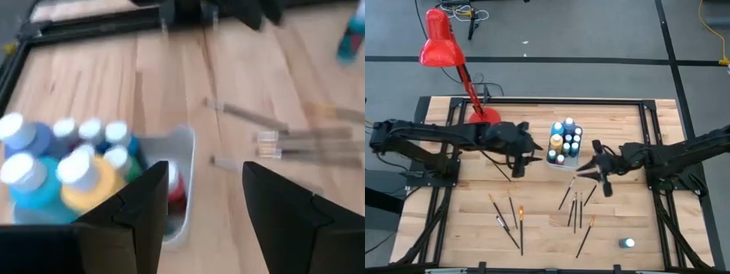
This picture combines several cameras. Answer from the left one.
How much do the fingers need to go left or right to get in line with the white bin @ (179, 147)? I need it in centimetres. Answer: 1.6 centimetres left
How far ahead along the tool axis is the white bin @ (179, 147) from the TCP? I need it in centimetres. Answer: ~23.3 centimetres
